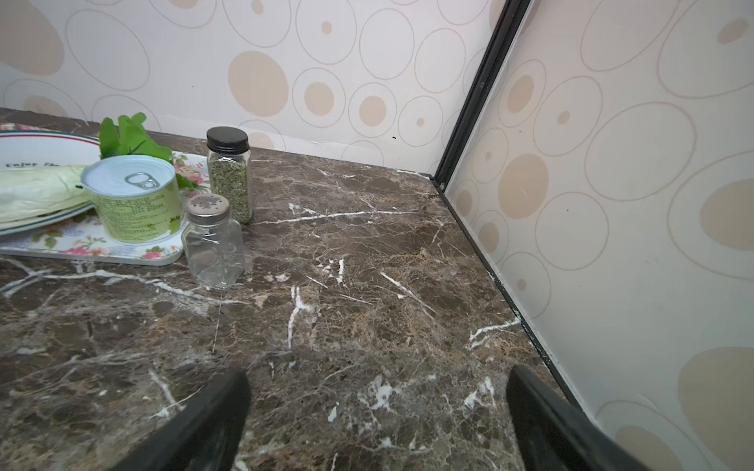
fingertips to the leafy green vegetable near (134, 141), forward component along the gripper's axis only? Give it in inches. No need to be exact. Approximately 10 in.
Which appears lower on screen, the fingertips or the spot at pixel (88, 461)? The spot at pixel (88, 461).
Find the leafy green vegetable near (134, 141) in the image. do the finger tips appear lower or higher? Lower.
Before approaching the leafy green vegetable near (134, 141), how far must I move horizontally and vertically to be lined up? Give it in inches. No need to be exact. 10 in left, 2 in up.
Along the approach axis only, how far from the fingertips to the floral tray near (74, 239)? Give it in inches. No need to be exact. Approximately 7 in.
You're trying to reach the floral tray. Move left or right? Left.
